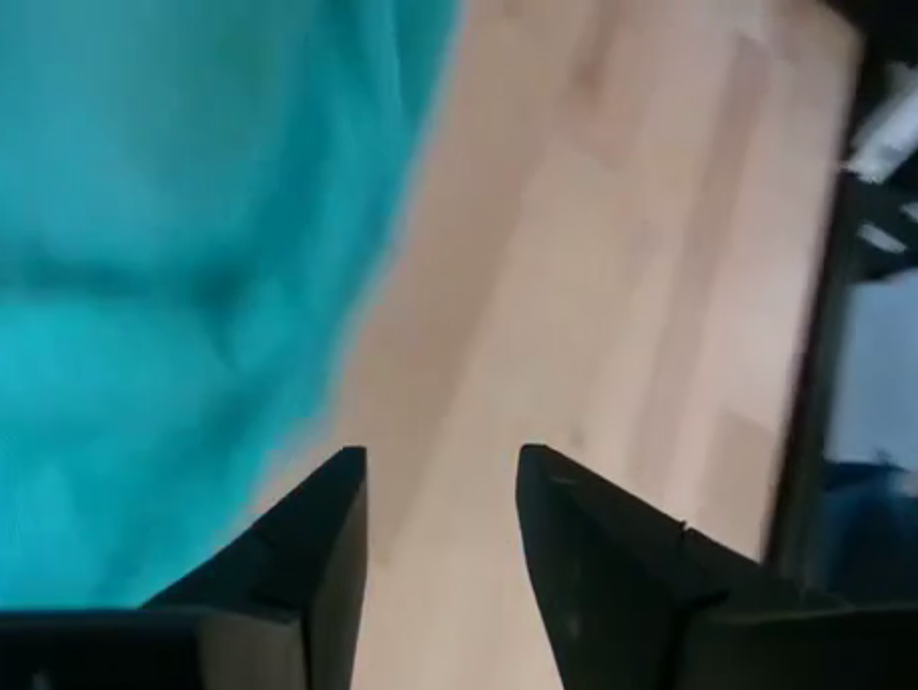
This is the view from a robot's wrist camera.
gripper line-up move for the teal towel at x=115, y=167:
left 11.3 cm and up 4.3 cm
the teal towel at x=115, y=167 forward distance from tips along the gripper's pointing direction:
16.3 cm
